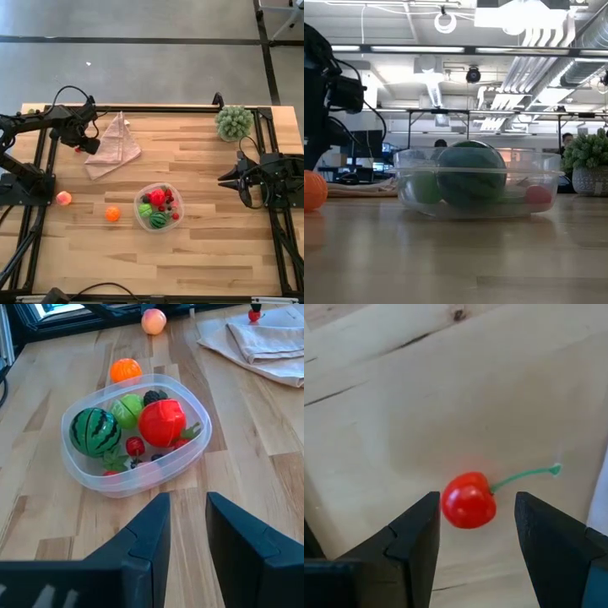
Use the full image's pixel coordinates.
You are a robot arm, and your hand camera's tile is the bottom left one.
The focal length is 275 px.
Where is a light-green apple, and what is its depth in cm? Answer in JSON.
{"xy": [128, 411], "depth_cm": 32.6}
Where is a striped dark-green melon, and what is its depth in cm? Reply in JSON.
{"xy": [97, 430], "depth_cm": 30.4}
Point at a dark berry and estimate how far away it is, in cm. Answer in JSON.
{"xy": [156, 395], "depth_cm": 33.6}
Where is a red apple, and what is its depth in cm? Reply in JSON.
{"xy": [162, 423], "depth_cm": 30.4}
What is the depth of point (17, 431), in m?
0.417
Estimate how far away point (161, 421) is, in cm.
30.4
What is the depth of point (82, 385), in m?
0.486
